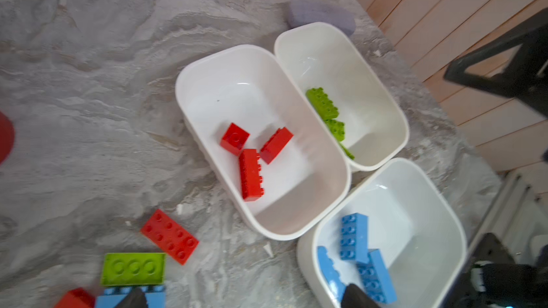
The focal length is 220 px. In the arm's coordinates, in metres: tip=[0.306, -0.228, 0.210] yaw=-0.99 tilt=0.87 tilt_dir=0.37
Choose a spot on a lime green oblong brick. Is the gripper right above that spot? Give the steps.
Lime green oblong brick: pixel (140, 267)
Spot straight below the gripper: (202, 278)
Gap right in the picture ~ -0.071 m
Gap up in the picture ~ 0.012 m
Picture right, in the arm's axes = (cos(yaw), sin(yaw)) = (cos(-0.99), sin(-0.99)) = (0.549, -0.836)
Picture up, in the arm's axes = (-sin(yaw), cos(yaw)) = (0.836, 0.549)
Move = gap right * picture right + gap up * picture up = -0.071 * (0.549, -0.836) + 0.012 * (0.836, 0.549) = (-0.029, 0.066) m
Goal = tip + move = (0.306, -0.228) + (-0.029, 0.066) = (0.277, -0.162) m
Length of the move = sqrt((-0.029)**2 + 0.066**2) = 0.072 m
Lined up (within 0.02 m)? 0.072 >= 0.02, so no
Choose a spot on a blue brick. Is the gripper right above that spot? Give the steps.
Blue brick: pixel (114, 295)
Spot straight below the gripper: (202, 278)
Gap right in the picture ~ -0.091 m
Gap up in the picture ~ -0.012 m
Picture right, in the arm's axes = (cos(yaw), sin(yaw)) = (cos(-0.99), sin(-0.99)) = (0.549, -0.836)
Picture up, in the arm's axes = (-sin(yaw), cos(yaw)) = (0.836, 0.549)
Move = gap right * picture right + gap up * picture up = -0.091 * (0.549, -0.836) + (-0.012) * (0.836, 0.549) = (-0.060, 0.069) m
Goal = tip + move = (0.306, -0.228) + (-0.060, 0.069) = (0.246, -0.159) m
Length of the move = sqrt((-0.060)**2 + 0.069**2) = 0.091 m
Lined up (within 0.02 m)? 0.091 >= 0.02, so no
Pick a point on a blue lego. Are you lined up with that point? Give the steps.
Blue lego: pixel (373, 271)
Spot straight below the gripper: (202, 278)
Gap right in the picture ~ 0.230 m
Gap up in the picture ~ 0.004 m
Picture right, in the arm's axes = (cos(yaw), sin(yaw)) = (cos(-0.99), sin(-0.99)) = (0.549, -0.836)
Picture up, in the arm's axes = (-sin(yaw), cos(yaw)) = (0.836, 0.549)
Move = gap right * picture right + gap up * picture up = 0.230 * (0.549, -0.836) + 0.004 * (0.836, 0.549) = (0.130, -0.190) m
Goal = tip + move = (0.306, -0.228) + (0.130, -0.190) = (0.436, -0.418) m
Length of the move = sqrt(0.130**2 + (-0.190)**2) = 0.230 m
Lined up (within 0.02 m)? 0.230 >= 0.02, so no
